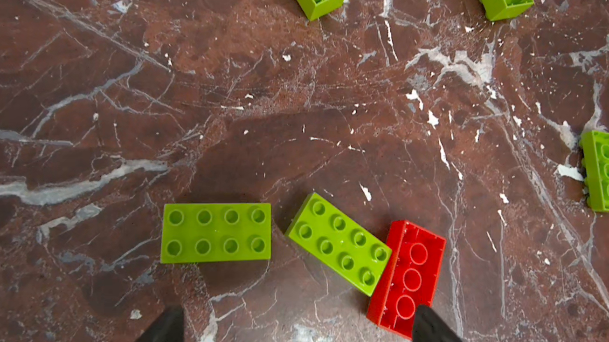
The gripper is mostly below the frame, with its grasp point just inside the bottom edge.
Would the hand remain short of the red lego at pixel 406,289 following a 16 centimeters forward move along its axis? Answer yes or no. No.
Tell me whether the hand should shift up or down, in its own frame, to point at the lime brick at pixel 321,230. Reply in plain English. To aim directly at the lime brick at pixel 321,230, the end effector must shift, in its own frame, down.
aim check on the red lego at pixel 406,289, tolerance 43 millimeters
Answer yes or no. No.
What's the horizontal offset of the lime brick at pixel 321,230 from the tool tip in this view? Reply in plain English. Laterally, the lime brick at pixel 321,230 lies away from the gripper tips by 1.8 centimeters to the right.
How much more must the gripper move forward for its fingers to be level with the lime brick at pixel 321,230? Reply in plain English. Along the tool axis, the lime brick at pixel 321,230 sits beyond the tool tip by 9.5 centimeters.
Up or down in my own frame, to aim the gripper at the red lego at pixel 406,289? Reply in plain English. For pointing at the red lego at pixel 406,289, the required vertical shift in the end effector's frame is down.
